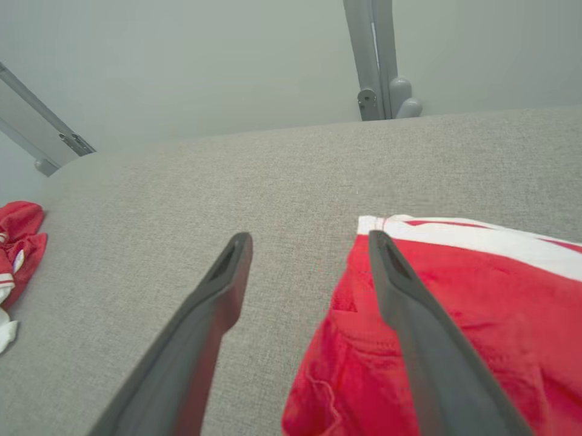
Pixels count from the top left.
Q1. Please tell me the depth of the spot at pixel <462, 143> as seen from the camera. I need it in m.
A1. 0.241 metres

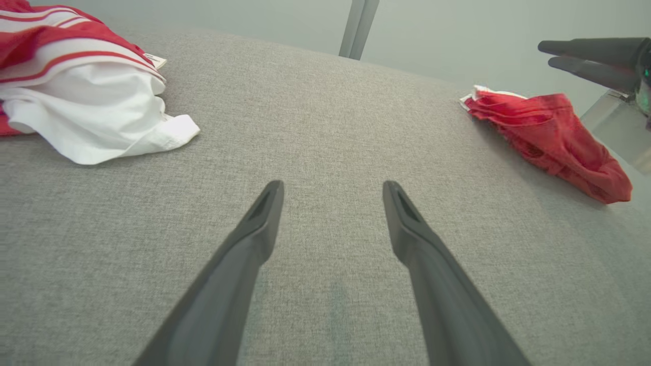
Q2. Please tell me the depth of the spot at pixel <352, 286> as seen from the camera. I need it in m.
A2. 0.145 metres

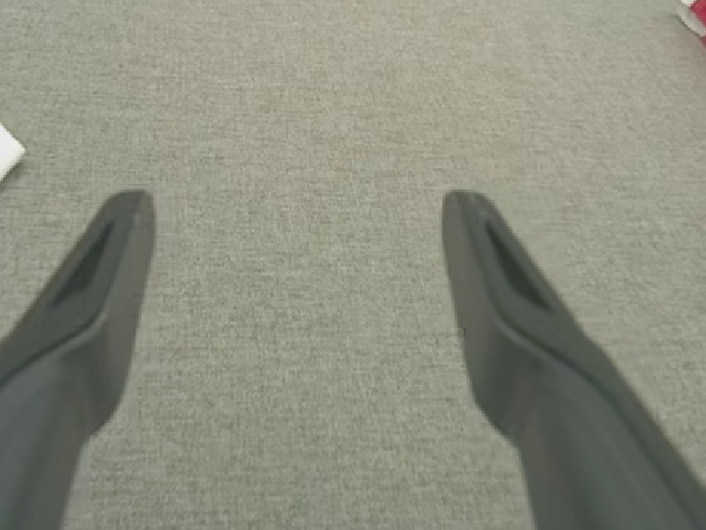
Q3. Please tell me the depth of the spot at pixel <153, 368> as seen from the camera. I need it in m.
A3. 0.184 metres

